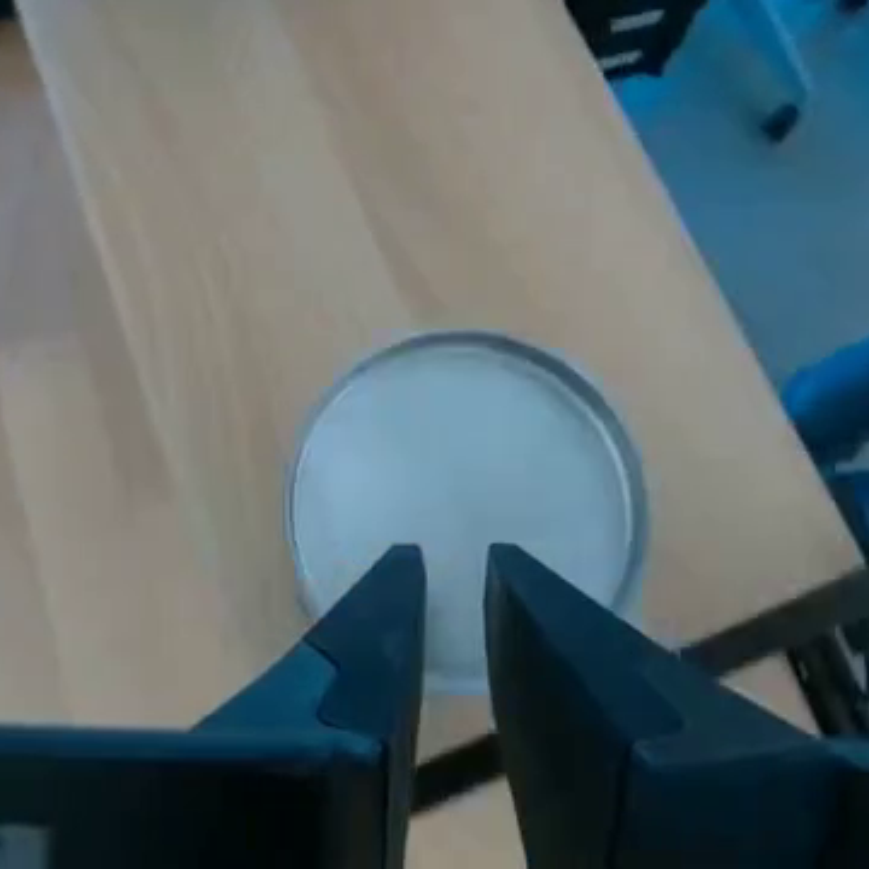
the silver lid @ (x=464, y=455) horizontal offset from tool tip (centimeters) = right: 0.6
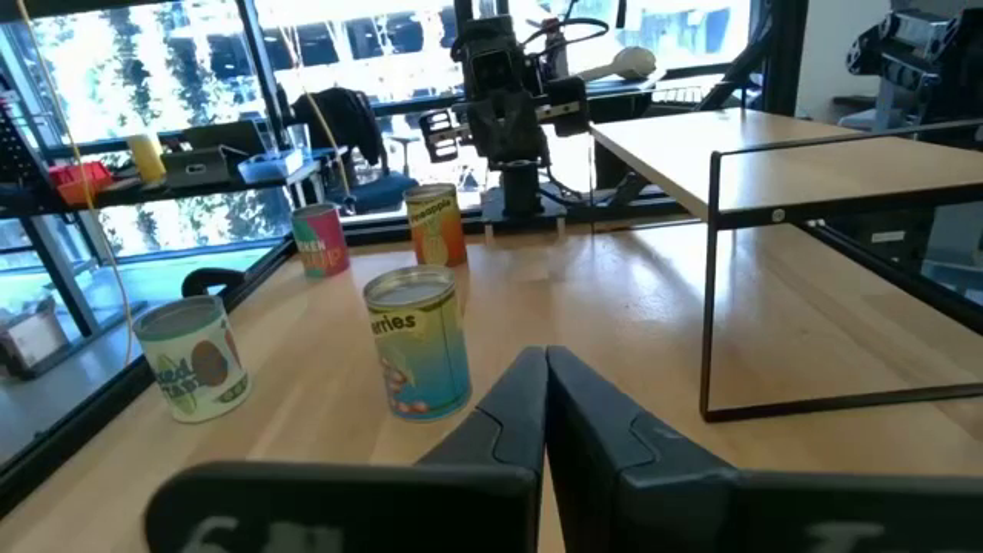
the blue cherry can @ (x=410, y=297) horizontal offset from tool tip (centimeters) = left: 7.0
